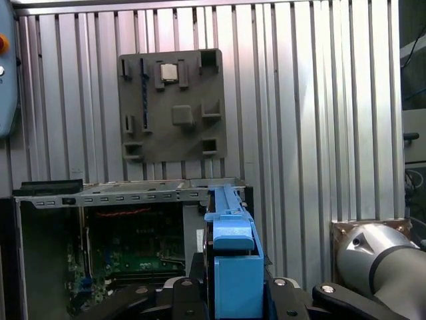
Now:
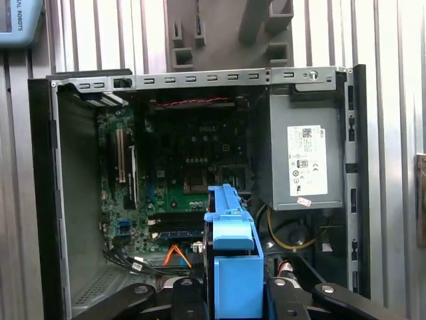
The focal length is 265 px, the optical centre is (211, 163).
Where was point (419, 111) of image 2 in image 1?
[333, 185]
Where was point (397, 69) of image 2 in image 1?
[315, 151]
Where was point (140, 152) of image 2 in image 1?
[94, 231]
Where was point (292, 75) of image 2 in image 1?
[197, 194]
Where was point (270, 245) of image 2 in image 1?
hidden
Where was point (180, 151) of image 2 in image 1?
[132, 223]
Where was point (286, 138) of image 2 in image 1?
[195, 238]
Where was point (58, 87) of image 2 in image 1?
[21, 202]
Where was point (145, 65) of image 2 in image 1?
[104, 149]
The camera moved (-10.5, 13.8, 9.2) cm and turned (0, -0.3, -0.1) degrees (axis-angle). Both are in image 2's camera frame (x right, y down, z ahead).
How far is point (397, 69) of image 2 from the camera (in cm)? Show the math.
In image 1: (315, 151)
Lens distortion: small
With the camera's turn undone = (315, 151) rotated by (0, 0.3, 0.1) degrees = (317, 151)
Disparity in y = 151 − 69 = 82 px
Pixels from centre = 151 − 163 = -12 px
Depth = (focal length × move down − pixels from centre × move ahead) ÷ disparity = (265 × 13.8 − (-12) × 9.2) ÷ 82 = (3657 − (-110.4)) ÷ 82 = 3767.4 ÷ 82 = 45.9 cm
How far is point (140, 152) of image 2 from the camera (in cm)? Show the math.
In image 1: (94, 231)
Lens distortion: small
With the camera's turn undone = (94, 231) rotated by (0, 0.3, 0.1) degrees = (96, 231)
Disparity in y = 231 − 152 = 79 px
Pixels from centre = 231 − 163 = 68 px
Depth = (focal length × move down − pixels from centre × move ahead) ÷ disparity = (265 × 13.8 − 68 × 9.2) ÷ 79 = (3657 − 625.6) ÷ 79 = 3031.4 ÷ 79 = 38.4 cm
